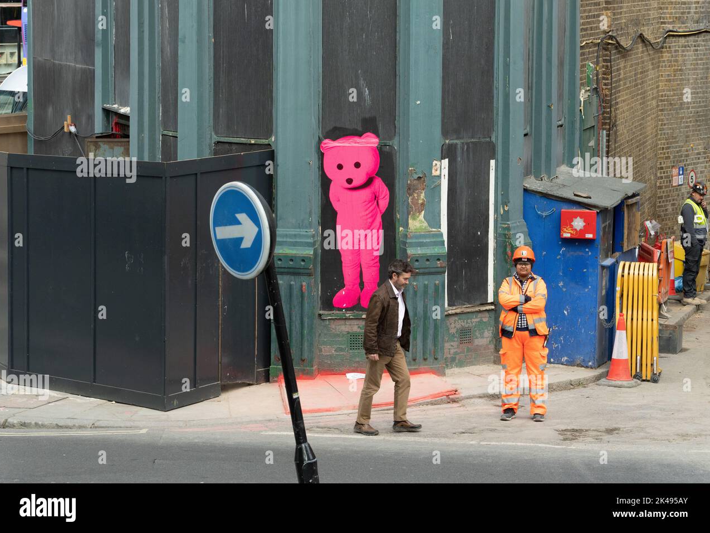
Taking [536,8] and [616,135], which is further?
[616,135]

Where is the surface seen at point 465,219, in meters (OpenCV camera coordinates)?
(1.40, -0.60, 13.50)

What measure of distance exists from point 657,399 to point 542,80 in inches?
201

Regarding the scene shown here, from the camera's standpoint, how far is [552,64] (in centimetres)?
1551

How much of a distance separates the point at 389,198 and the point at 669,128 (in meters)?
10.8

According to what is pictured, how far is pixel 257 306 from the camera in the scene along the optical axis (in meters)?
12.9

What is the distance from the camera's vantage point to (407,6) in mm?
12634

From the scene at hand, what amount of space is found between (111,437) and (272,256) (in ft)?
15.3

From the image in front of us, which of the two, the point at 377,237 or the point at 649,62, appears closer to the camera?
the point at 377,237

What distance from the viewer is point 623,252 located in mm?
14419

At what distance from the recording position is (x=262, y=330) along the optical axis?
13.0 meters

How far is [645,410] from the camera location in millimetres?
12192

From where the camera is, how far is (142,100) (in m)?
14.6

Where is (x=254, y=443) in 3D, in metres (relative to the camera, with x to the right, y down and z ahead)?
(-1.00, 1.76, 10.55)

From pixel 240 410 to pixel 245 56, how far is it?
4331mm

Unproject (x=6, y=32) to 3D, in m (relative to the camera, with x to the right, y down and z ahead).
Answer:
(-12.66, -8.49, 38.58)

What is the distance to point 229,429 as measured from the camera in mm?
11186

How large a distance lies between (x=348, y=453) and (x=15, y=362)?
486cm

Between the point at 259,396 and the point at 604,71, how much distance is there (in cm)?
1008

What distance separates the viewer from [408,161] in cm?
1283
